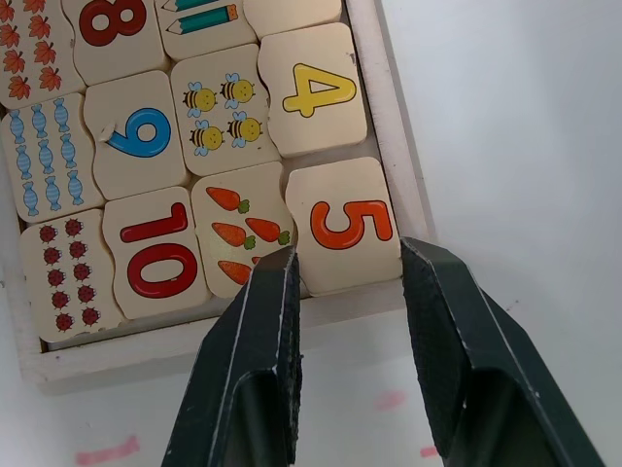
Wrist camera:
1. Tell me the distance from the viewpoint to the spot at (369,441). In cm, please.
10.7 centimetres
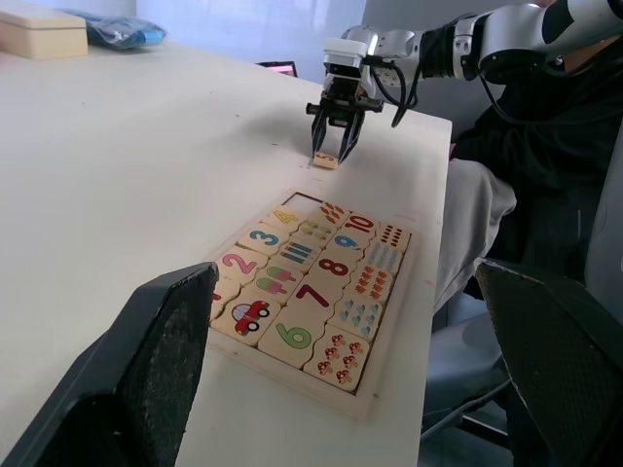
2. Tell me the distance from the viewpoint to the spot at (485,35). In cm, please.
39.8 centimetres
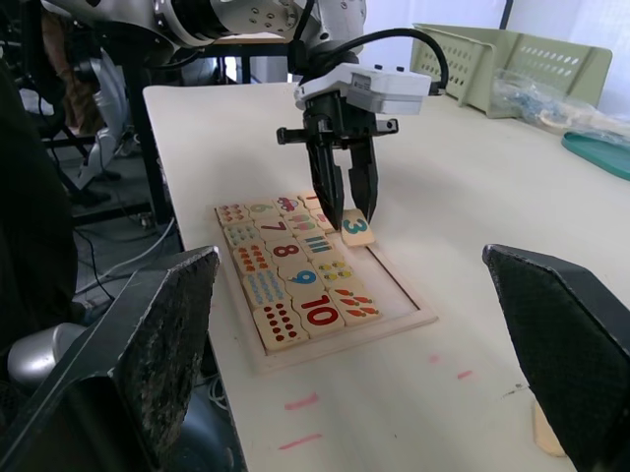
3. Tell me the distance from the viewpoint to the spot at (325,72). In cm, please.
29.5 centimetres
